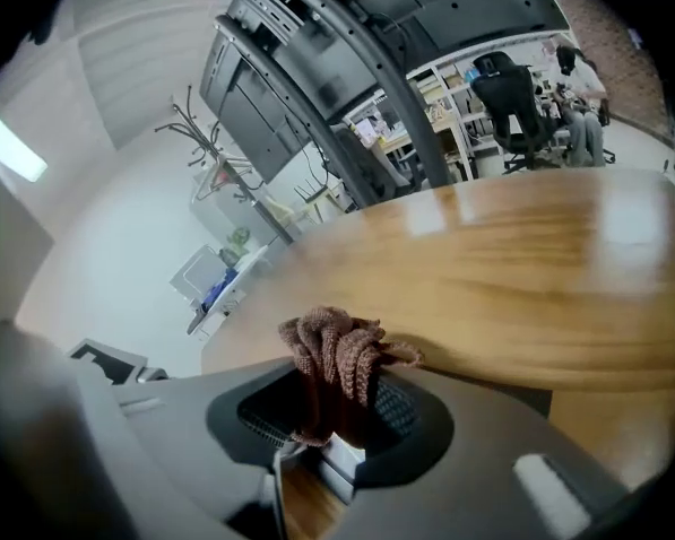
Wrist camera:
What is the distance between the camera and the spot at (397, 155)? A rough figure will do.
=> around 2255 mm
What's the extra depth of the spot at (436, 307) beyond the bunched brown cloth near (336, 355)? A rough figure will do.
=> around 67 mm
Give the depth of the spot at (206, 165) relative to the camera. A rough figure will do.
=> around 1168 mm
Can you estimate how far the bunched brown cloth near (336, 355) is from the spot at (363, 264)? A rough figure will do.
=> around 201 mm
